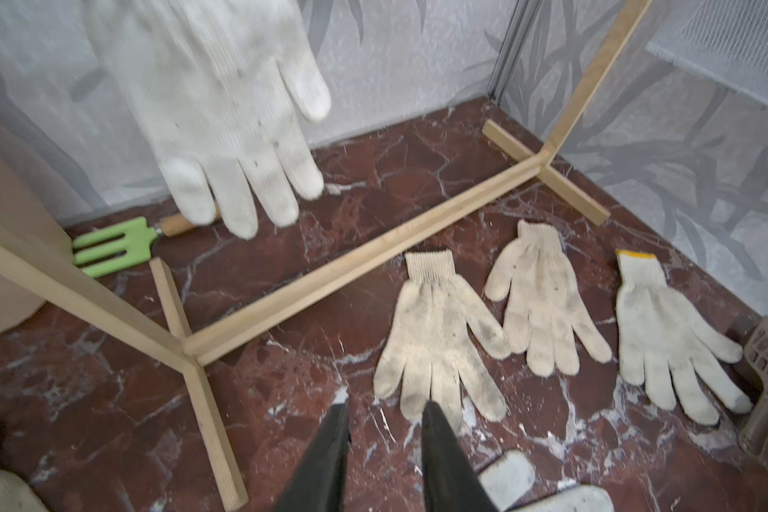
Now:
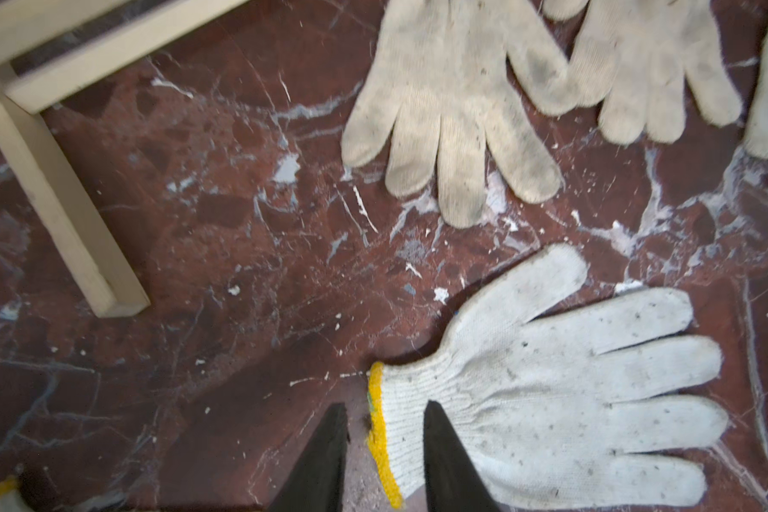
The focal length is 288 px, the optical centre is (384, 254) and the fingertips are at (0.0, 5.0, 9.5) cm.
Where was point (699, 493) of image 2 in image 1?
out of view
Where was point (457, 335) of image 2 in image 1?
out of view
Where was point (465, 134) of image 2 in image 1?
[446, 373]
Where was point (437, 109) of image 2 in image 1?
[429, 358]
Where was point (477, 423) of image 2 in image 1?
out of view
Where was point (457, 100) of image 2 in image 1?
[440, 352]
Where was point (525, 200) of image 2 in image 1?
[487, 419]
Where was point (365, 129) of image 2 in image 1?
[388, 372]
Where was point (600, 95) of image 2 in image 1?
[523, 347]
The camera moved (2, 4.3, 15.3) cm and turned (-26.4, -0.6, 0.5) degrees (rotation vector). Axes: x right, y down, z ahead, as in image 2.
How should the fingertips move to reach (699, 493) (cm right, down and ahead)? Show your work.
Match in image 1: out of view, so can't triangulate
Depth by eye ≈ 17.4 cm
Right of the camera ≈ 19.1 cm
Down from the camera ≈ 13.6 cm
Offset = (right, down, depth) - fingertips = (19.1, 13.6, 17.4) - (0.0, 5.0, 9.5) = (19.1, 8.6, 7.9) cm
Would closing now pinch that exact spot? no
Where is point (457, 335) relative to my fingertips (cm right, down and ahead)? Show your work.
Match in image 1: out of view, so can't triangulate
Depth by eye ≈ 17.1 cm
Right of the camera ≈ 4.3 cm
Down from the camera ≈ 4.5 cm
Offset = (right, down, depth) - fingertips = (4.3, 4.5, 17.1) - (0.0, 5.0, 9.5) = (4.3, -0.5, 7.6) cm
Would closing now pinch that exact spot? no
